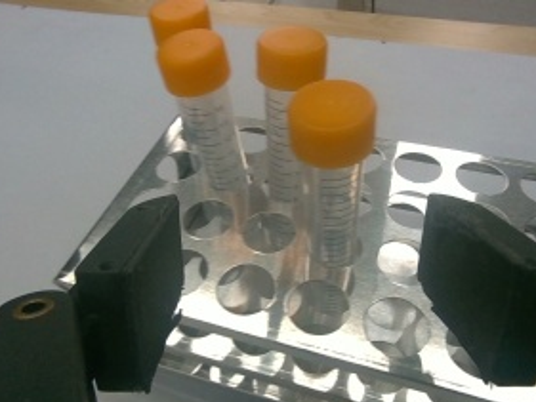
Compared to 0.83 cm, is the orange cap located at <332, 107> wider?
yes

